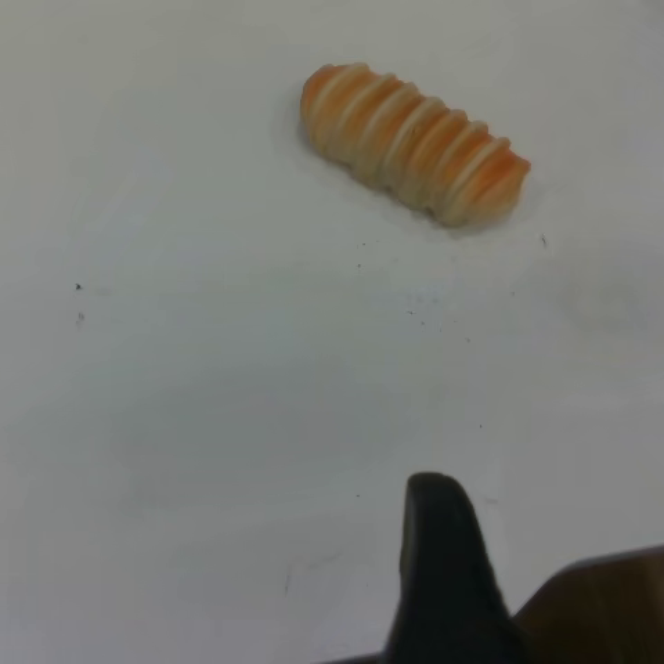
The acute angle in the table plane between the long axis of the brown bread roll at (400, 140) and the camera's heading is 55°.
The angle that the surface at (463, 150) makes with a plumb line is 85°.
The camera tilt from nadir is 27°.
